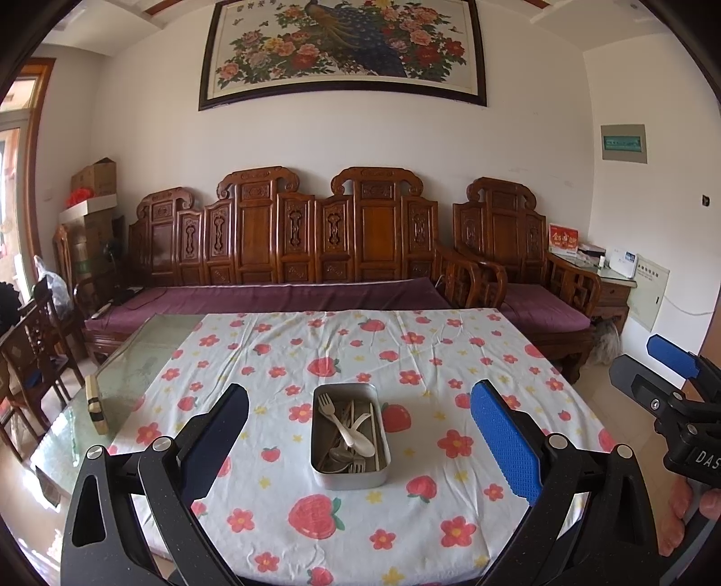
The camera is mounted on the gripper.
Question: Depth reading at the desk seen at (450, 360)?
Answer: 0.69 meters

Question: What is the depth value of the metal tin seen at (350, 479)?
Answer: 0.35 meters

Question: Looking at this photo, what's the depth of the spot at (303, 111)?
Answer: 1.29 meters

Question: Camera distance of the spot at (133, 223)?
Answer: 1.44 meters

Question: Is the spot at (435, 538) further back in the scene than the spot at (442, 128)?
Answer: No

